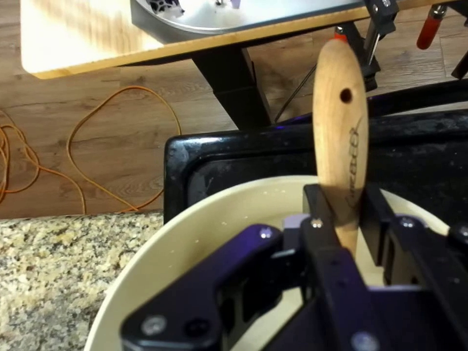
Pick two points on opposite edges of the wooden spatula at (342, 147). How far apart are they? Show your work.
True size: about 2.3 cm
Edges: (314, 147), (367, 147)
Size in the image = 367 - 314 = 53 px
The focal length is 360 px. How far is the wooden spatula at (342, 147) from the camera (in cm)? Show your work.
Depth = focal length * true size / size in the image = 360 * 2.3 / 53 = 15.6 cm
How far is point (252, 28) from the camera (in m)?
0.38
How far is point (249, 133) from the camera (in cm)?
33.4
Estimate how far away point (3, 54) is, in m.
1.50
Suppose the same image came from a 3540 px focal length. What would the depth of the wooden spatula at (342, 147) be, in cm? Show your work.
Depth = focal length * true size / size in the image = 3540 * 2.3 / 53 = 153.6 cm
